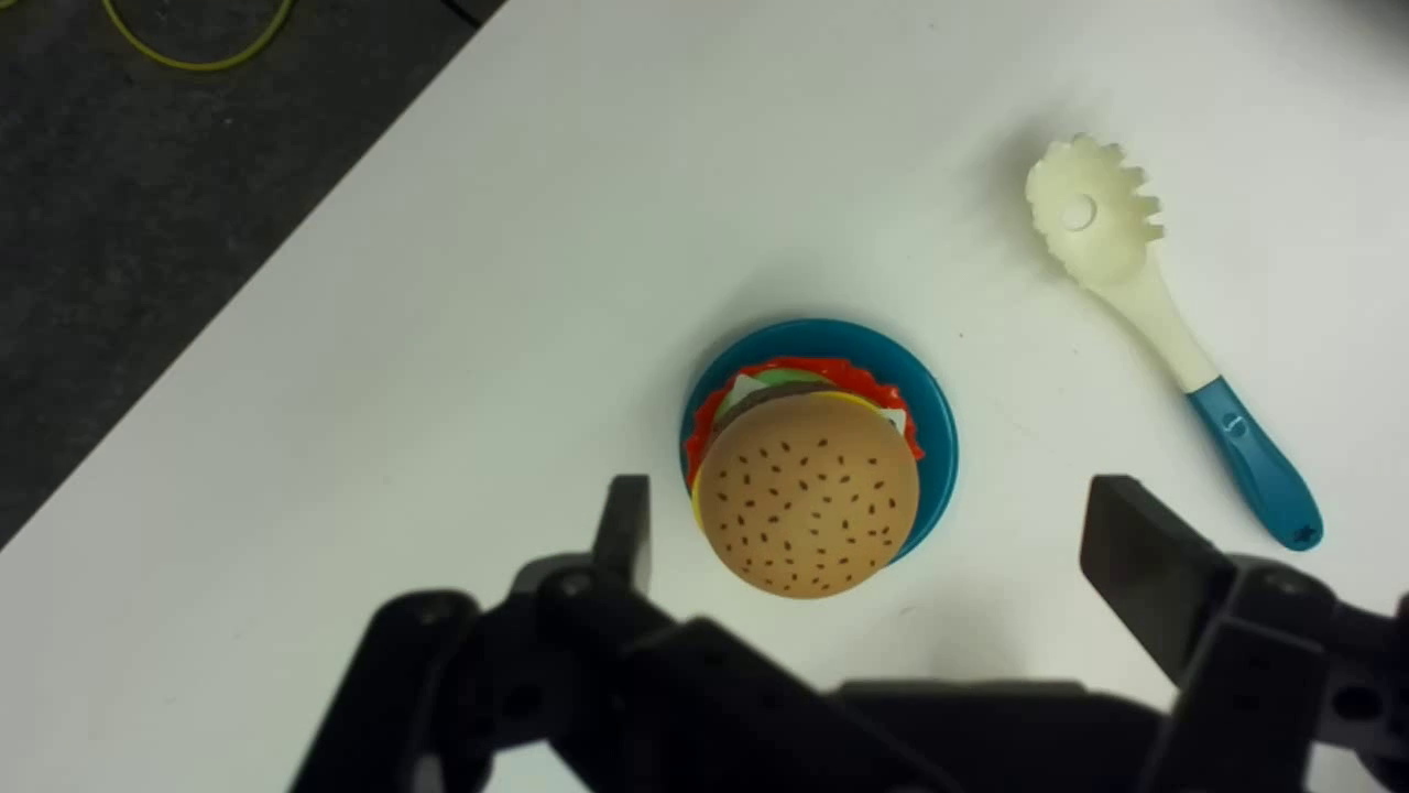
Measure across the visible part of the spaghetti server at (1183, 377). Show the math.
Real span ≈ 14.9 cm
Edge pixels: (1057, 141), (1263, 526)
Span in pixels = √((1263 - 1057)² + (526 - 141)²) = 437 px
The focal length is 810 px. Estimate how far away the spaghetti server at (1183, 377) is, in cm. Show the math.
Depth = focal length · real span / span in pixels = 810 · 14.9 / 437 = 27.6 cm
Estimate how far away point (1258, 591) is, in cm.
11.2
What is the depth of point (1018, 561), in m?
0.30
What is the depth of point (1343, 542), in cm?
28.4
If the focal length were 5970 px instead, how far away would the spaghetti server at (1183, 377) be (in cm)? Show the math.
Depth = focal length · real span / span in pixels = 5970 · 14.9 / 437 = 203.6 cm
